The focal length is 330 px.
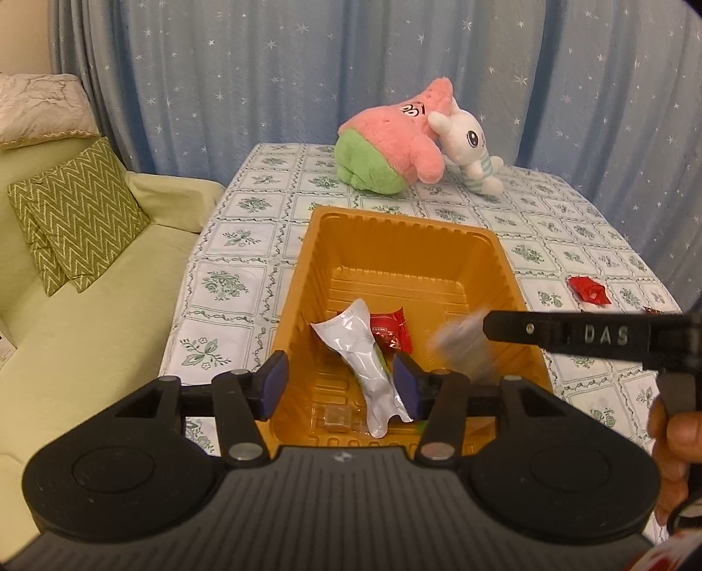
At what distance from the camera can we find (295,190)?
20.01 inches

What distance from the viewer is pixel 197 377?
0.850 ft

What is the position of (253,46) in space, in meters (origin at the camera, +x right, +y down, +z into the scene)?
(-0.236, -0.617, 0.692)

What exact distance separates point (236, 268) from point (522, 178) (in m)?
0.658

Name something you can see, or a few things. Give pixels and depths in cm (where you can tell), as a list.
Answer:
- green sofa [87, 307]: 69.7 cm
- white pouch [364, 351]: 25.4 cm
- clear snack packet [460, 342]
- pink plush [395, 145]: 44.6 cm
- orange tray [395, 219]: 35.0 cm
- red packet [390, 336]: 27.9 cm

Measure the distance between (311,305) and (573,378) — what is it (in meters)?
0.289

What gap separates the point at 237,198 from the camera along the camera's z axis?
0.480 metres

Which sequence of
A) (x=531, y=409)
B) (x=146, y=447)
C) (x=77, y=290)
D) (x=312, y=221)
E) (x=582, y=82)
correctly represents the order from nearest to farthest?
(x=146, y=447) < (x=531, y=409) < (x=312, y=221) < (x=582, y=82) < (x=77, y=290)

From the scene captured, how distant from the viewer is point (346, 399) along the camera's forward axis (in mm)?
261

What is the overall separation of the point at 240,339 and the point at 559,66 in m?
0.920

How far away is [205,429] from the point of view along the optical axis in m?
0.225

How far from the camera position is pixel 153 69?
786 mm

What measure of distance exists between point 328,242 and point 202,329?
6.35 inches

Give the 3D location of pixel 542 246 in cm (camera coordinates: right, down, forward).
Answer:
(31.3, -4.9, 44.2)

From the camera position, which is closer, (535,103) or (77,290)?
(535,103)

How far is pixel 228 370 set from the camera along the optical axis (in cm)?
27.0

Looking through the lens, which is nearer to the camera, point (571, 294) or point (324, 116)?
point (571, 294)

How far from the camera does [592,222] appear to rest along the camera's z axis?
1.754ft
